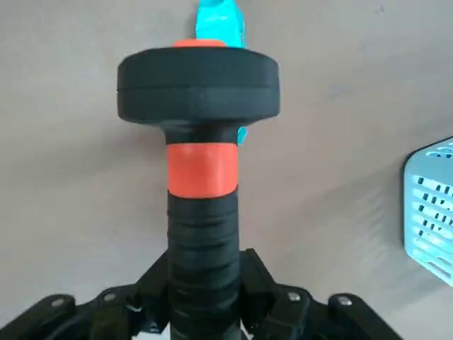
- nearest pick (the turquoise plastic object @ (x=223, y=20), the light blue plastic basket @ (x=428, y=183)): The turquoise plastic object.
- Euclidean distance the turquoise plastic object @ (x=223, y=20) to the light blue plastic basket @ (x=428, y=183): 0.302 m.
